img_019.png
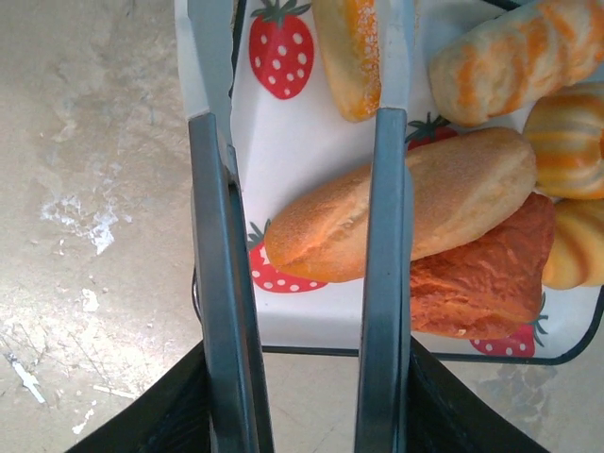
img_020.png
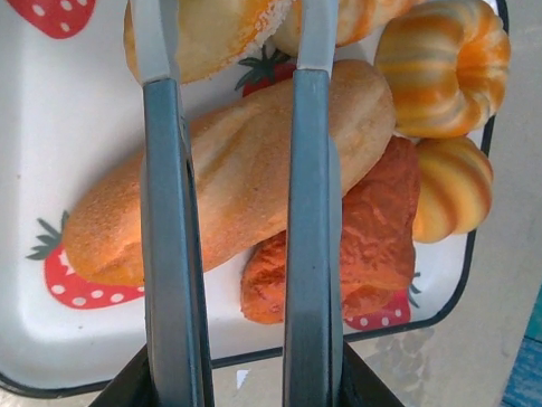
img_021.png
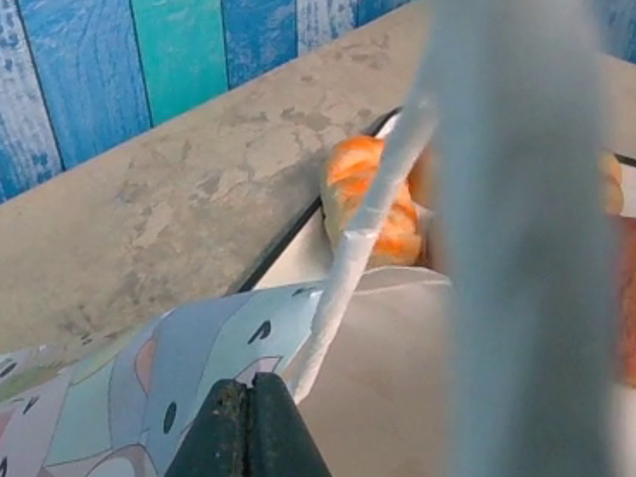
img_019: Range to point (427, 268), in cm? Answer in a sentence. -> The picture puts point (427, 268) at a depth of 25.6 centimeters.
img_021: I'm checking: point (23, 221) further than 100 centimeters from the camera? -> No.
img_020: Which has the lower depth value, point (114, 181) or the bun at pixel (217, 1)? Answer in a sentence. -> Between point (114, 181) and the bun at pixel (217, 1), the one closer to the camera is the bun at pixel (217, 1).
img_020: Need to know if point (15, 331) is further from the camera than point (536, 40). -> No.
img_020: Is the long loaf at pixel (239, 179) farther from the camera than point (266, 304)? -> No.
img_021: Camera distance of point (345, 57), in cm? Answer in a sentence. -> Along the camera's viewing axis, point (345, 57) is 69.9 centimeters out.
